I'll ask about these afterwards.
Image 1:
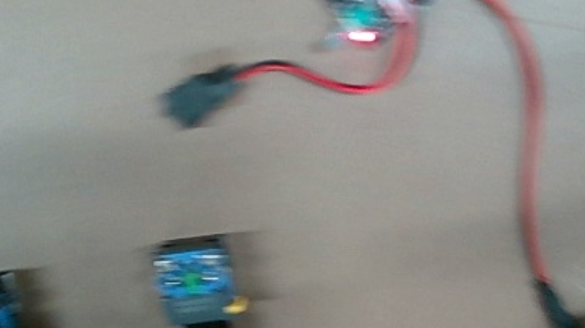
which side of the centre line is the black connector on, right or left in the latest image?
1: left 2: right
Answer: 1
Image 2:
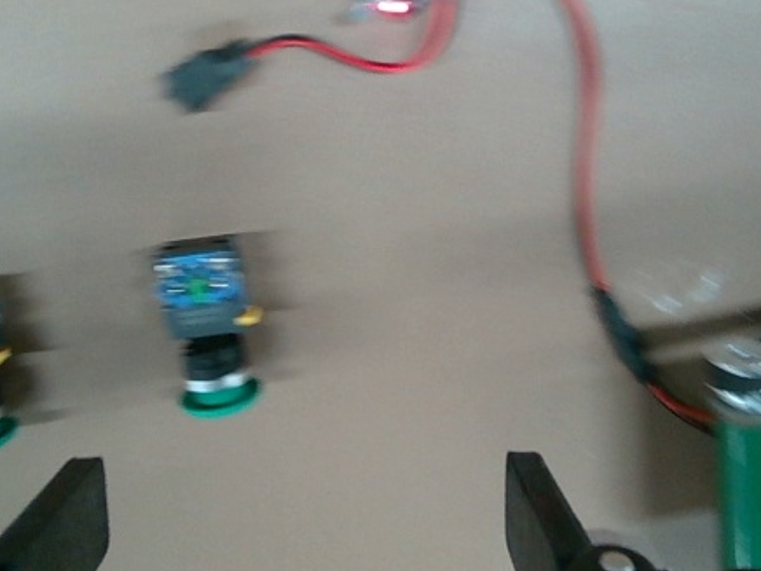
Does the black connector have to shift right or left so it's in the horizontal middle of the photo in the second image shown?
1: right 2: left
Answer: 1
